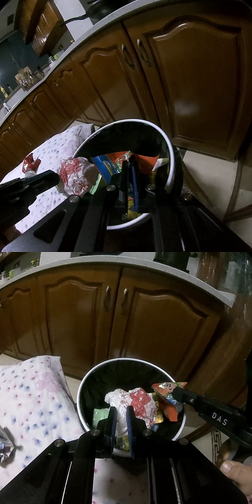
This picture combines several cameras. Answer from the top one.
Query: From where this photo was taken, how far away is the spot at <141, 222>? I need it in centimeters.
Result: I'd estimate 10.9cm.
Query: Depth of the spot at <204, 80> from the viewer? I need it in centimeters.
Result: The spot at <204, 80> sits about 31.6cm away.
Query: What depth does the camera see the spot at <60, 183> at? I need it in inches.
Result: Roughly 5.0in from the viewpoint.
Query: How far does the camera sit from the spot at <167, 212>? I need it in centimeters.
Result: 5.2cm.
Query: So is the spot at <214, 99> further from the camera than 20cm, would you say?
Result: Yes
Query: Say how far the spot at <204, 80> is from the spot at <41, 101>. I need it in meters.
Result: It's about 1.610m.
